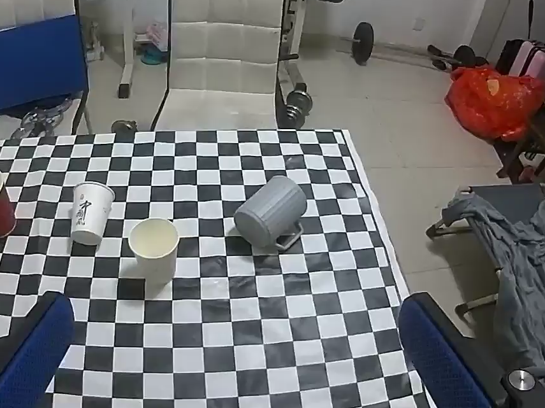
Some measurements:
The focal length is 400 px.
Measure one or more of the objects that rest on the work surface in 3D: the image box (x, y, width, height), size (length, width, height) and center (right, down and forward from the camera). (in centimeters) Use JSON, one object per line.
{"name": "white paper cup", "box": [128, 218, 52, 67], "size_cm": [7.0, 6.6, 8.8], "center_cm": [-17.5, 7.9, 57.1]}
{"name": "gray mug", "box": [234, 176, 73, 75], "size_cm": [10.5, 8.2, 7.8], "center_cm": [0.2, 2.5, 65.6]}
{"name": "white paper cup", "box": [71, 181, 43, 65], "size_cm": [8.8, 6.3, 6.8], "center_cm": [-29.5, 2.5, 60.6]}

